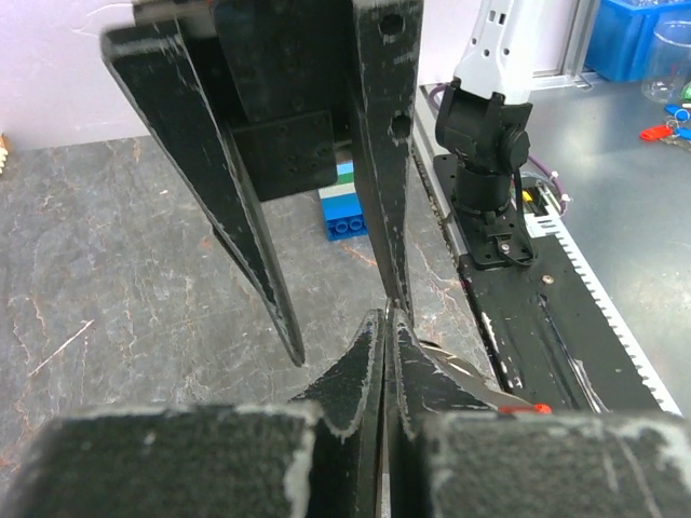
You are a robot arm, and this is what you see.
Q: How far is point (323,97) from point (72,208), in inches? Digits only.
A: 21.7
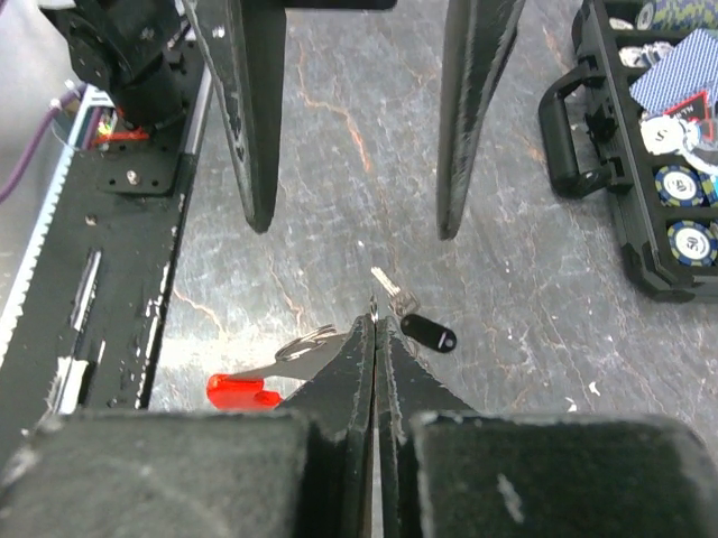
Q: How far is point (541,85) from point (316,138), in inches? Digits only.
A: 9.8
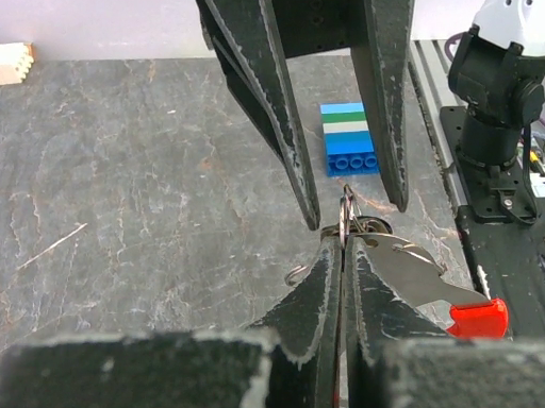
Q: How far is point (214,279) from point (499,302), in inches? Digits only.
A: 11.8
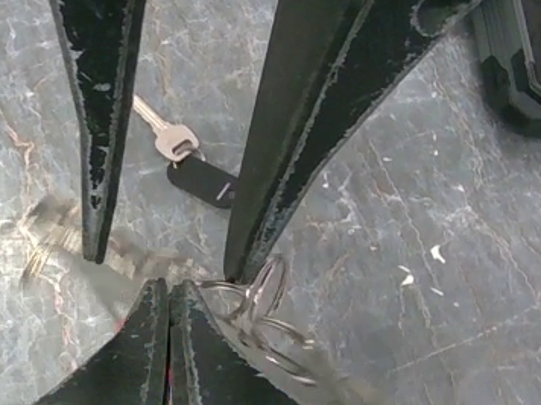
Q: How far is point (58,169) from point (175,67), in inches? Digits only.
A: 3.9
